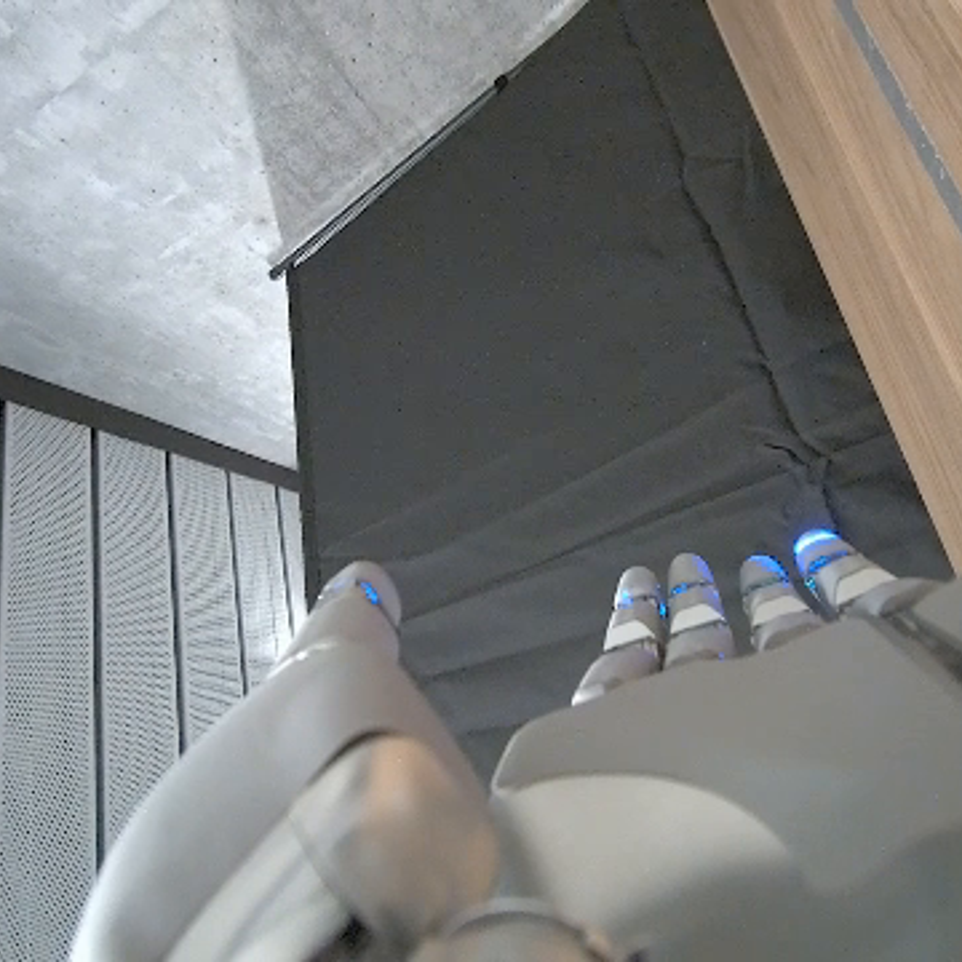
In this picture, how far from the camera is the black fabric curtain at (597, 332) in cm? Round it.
82 cm
